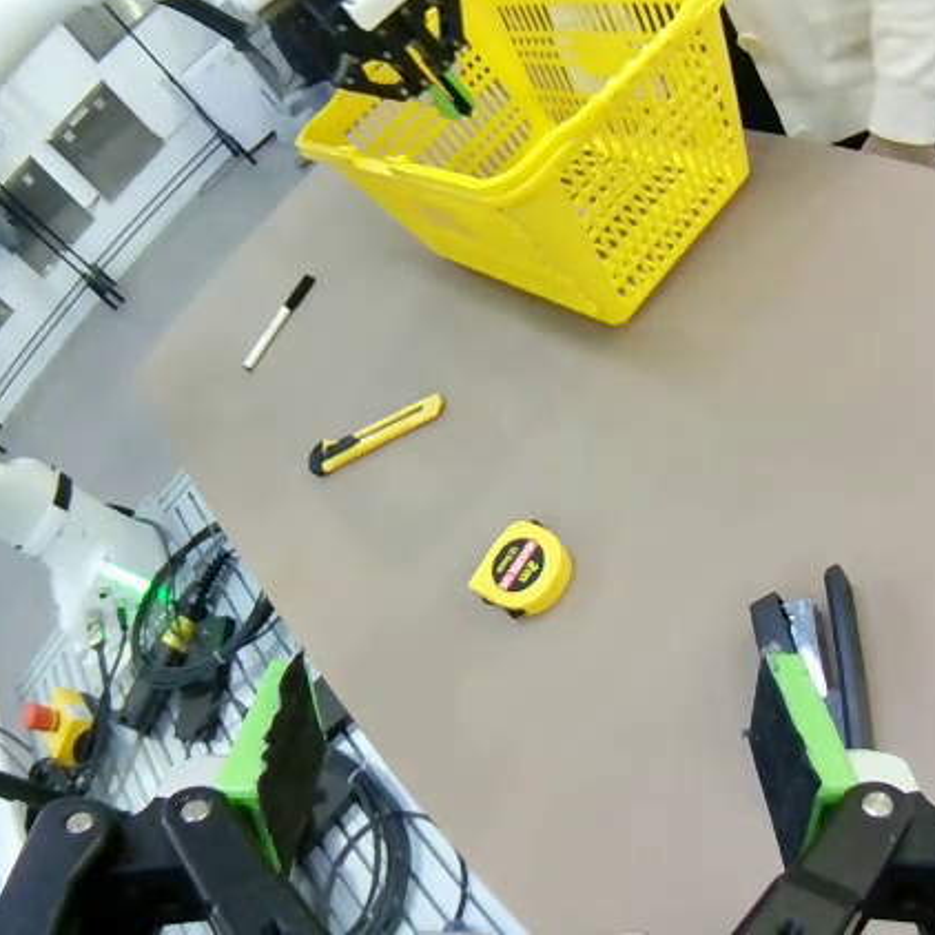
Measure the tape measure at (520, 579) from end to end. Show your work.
Physical size ≈ 5.8 cm
Edge pixels: (501, 608), (550, 534)
Size in pixels = √((550 - 501)² + (608 - 534)²) = 89 px
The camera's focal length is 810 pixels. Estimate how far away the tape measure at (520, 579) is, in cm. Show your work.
Depth = focal length · physical size / size in pixels = 810 · 5.8 / 89 = 52.8 cm
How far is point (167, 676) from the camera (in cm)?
84.0
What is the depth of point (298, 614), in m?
0.632
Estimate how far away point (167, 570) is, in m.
0.967
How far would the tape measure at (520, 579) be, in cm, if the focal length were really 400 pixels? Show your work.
Depth = focal length · physical size / size in pixels = 400 · 5.8 / 89 = 26.1 cm
